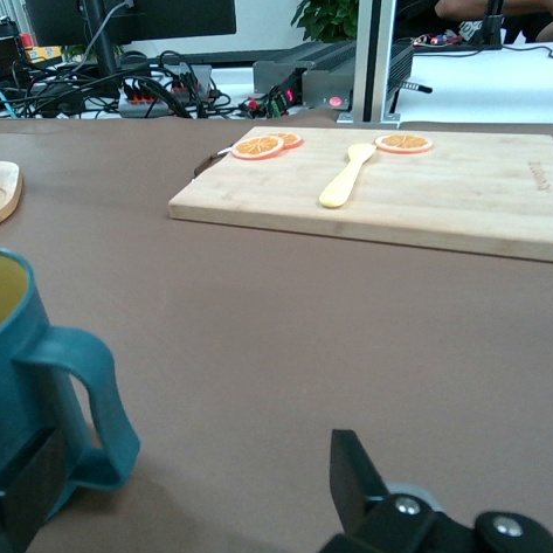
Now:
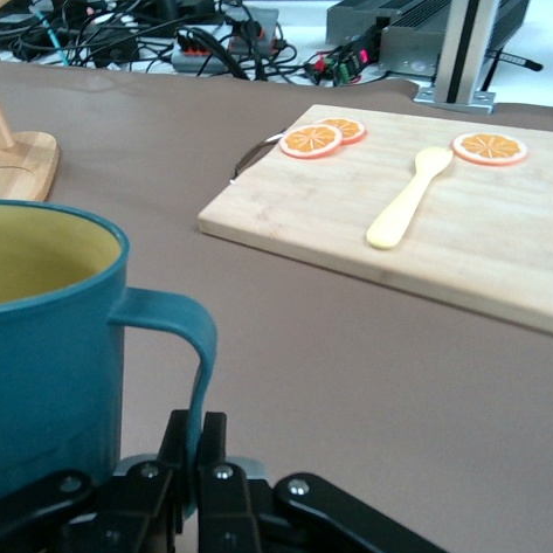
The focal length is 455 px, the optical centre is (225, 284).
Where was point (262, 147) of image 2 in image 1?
[215, 158]
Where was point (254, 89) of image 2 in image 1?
[198, 123]
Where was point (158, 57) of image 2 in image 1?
[103, 109]
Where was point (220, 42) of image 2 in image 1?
[164, 87]
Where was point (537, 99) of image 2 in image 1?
[432, 118]
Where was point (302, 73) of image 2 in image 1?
[238, 113]
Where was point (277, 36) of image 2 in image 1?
[212, 88]
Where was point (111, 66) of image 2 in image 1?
[60, 116]
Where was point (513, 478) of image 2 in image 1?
[469, 342]
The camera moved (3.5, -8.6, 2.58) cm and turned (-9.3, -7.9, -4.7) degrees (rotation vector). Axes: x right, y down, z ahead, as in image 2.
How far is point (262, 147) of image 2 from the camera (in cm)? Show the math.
In image 1: (215, 158)
Lens distortion: small
With the camera's turn undone = (215, 158) rotated by (9.3, 7.9, 4.7) degrees = (294, 75)
Parallax in y = 75 - 147 = -72 px
Pixels from centre = 75 - 284 = -209 px
Depth = (focal length * move down - pixels from centre * move ahead) / parallax = (455 * (-8.6) - (-209) * 2.58) / (-72) = (-3913 - (-539.22)) / (-72) = -3373.78 / (-72) = 46.9 cm
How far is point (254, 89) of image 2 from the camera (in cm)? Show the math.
In image 1: (198, 123)
Lens distortion: small
With the camera's turn undone = (198, 123) rotated by (9.3, 7.9, 4.7) degrees = (279, 34)
Parallax in y = 34 - 89 = -55 px
Pixels from centre = 34 - 284 = -250 px
Depth = (focal length * move down - pixels from centre * move ahead) / parallax = (455 * (-8.6) - (-250) * 2.58) / (-55) = (-3913 - (-645)) / (-55) = -3268 / (-55) = 59.4 cm
